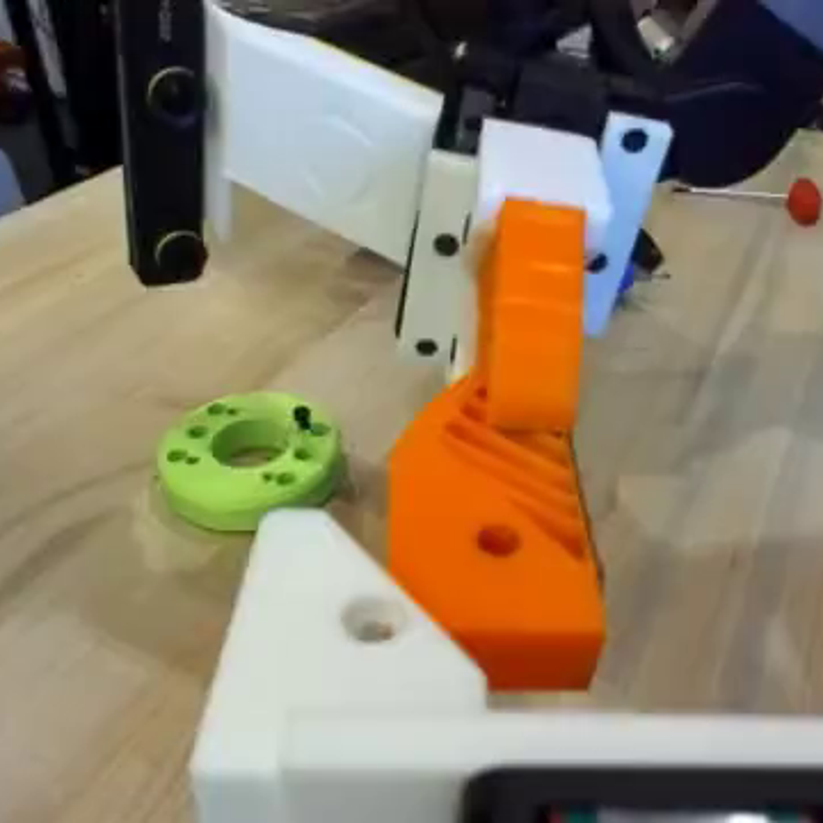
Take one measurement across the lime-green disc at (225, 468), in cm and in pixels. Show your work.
Actual size ≈ 8.7 cm
Edges: (162, 492), (336, 427)
Size in the image = √((336 - 162)² + (492 - 427)²) = 186 px
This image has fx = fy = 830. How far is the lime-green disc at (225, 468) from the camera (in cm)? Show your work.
Distance from the camera = focal length × actual size / size in the image = 830 × 8.7 / 186 = 38.8 cm
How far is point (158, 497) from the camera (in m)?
0.41
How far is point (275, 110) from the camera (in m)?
0.28
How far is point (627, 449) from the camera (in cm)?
44.9
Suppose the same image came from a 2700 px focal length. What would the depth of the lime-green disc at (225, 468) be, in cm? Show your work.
Distance from the camera = focal length × actual size / size in the image = 2700 × 8.7 / 186 = 126.3 cm
